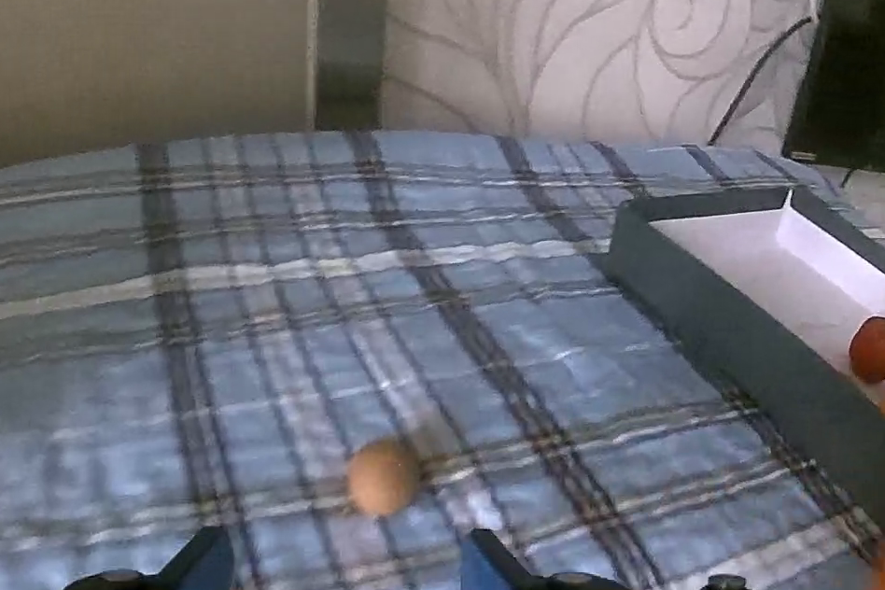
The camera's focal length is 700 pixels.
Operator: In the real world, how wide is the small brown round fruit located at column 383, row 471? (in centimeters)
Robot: 2.4 centimeters
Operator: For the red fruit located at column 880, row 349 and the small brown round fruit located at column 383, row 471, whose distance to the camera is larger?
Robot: The red fruit
